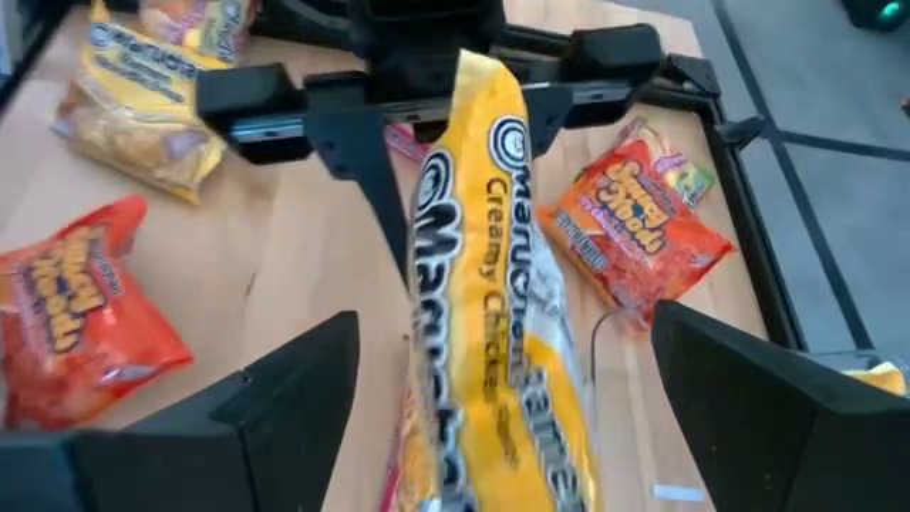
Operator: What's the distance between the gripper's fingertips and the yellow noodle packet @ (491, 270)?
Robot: around 1.8 centimeters
